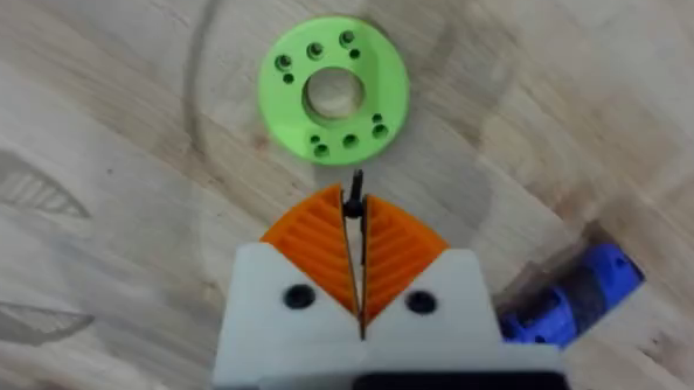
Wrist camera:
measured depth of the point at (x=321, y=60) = 234 mm
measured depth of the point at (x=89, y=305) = 348 mm
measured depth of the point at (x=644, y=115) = 274 mm
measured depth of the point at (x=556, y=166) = 292 mm
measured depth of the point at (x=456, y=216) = 311 mm
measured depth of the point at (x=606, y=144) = 284 mm
